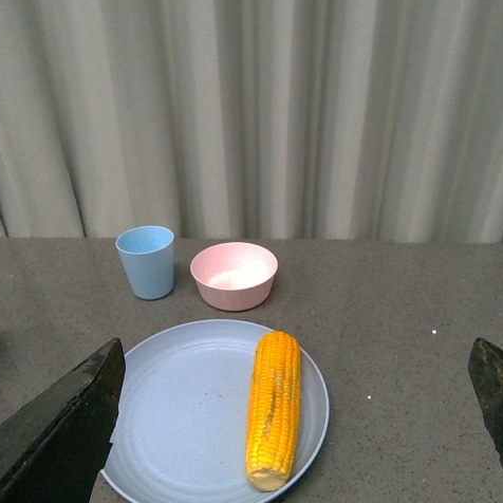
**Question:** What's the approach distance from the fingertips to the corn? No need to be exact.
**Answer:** About 164 mm along the axis.

